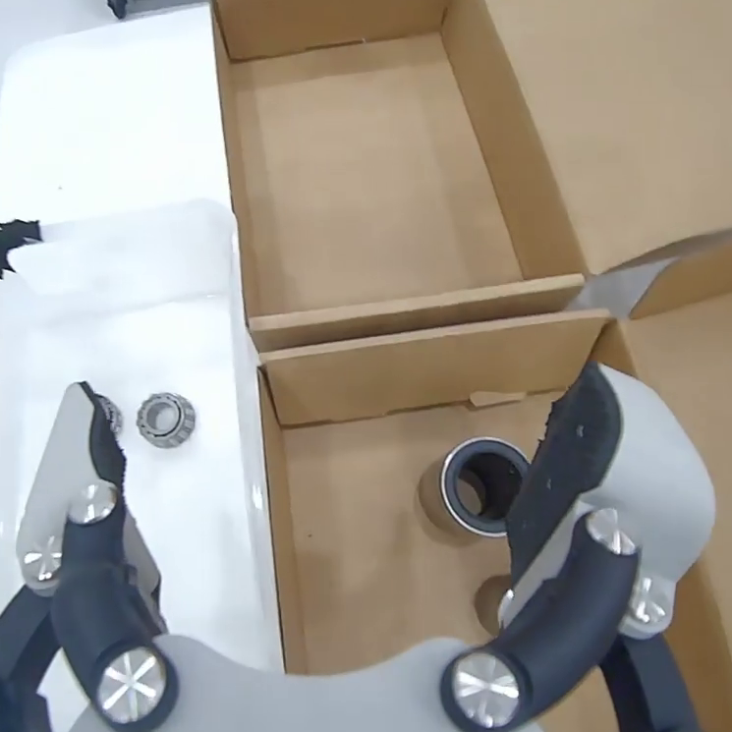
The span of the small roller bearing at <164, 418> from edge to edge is 38 millimeters.
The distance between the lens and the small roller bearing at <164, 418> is 325 millimeters.
